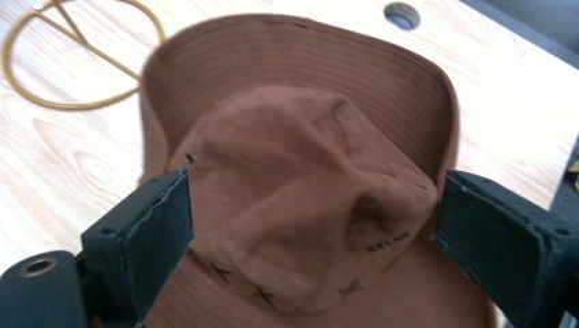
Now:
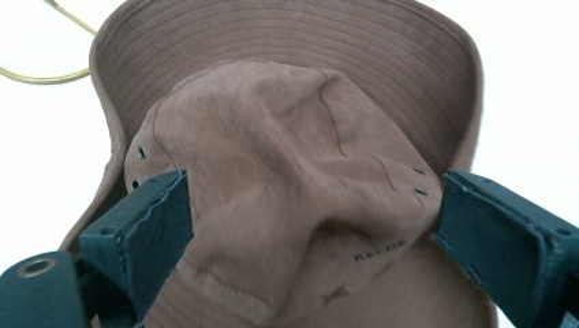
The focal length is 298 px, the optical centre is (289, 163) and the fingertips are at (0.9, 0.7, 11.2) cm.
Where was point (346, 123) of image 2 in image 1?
[354, 137]
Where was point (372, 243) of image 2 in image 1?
[387, 230]
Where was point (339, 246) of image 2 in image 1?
[359, 235]
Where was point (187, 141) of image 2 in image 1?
[236, 145]
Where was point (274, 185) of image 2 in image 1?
[315, 175]
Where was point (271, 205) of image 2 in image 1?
[313, 191]
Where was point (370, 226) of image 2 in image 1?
[392, 205]
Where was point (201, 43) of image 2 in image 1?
[223, 75]
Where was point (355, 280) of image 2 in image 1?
[368, 273]
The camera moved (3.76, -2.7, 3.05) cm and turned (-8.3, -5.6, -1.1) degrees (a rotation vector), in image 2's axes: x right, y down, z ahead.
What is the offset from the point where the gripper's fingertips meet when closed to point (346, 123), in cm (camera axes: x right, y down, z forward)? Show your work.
In image 1: (354, 137)
Lens distortion: small
Corrected for the turn = (354, 137) rotated by (8.3, 5.6, 1.1) degrees = (388, 93)
Parallax in x = 388 - 346 = 42 px
Pixels from centre = 388 - 289 = 99 px
Depth = (focal length * move right - pixels from centre * move ahead) / parallax = (298 * 3.76 - 99 * 3.05) / 42 = (1120.48 - 301.95) / 42 = 818.53 / 42 = 19.5 cm
Right of the camera = (x - centre x) * depth / focal length = (346 - 289) * 19.5 / 298 = 3.7 cm
Down from the camera = (y - centre y) * depth / focal length = (123 - 163) * 19.5 / 298 = -2.6 cm
From the fingertips = (right, down, depth) - fingertips = (3.7, -2.6, 19.5) - (0.9, 0.7, 11.2) = (2.8, -3.3, 8.3) cm
Between the fingers? no
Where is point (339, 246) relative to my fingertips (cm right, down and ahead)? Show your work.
In image 1: (359, 235)
Lens distortion: small
Corrected for the turn = (359, 235) rotated by (8.3, 5.6, 1.1) degrees = (387, 193)
Parallax in y = 193 - 246 = -53 px
Pixels from centre = 193 - 163 = 30 px
Depth = (focal length * move down - pixels from centre * move ahead) / parallax = (298 * (-2.7) - 30 * 3.05) / (-53) = (-804.6 - 91.5) / (-53) = -896.1 / (-53) = 16.9 cm
Right of the camera = (x - centre x) * depth / focal length = (339 - 289) * 16.9 / 298 = 2.8 cm
Down from the camera = (y - centre y) * depth / focal length = (246 - 163) * 16.9 / 298 = 4.7 cm
From the fingertips = (right, down, depth) - fingertips = (2.8, 4.7, 16.9) - (0.9, 0.7, 11.2) = (1.9, 4.0, 5.7) cm
Between the fingers? no
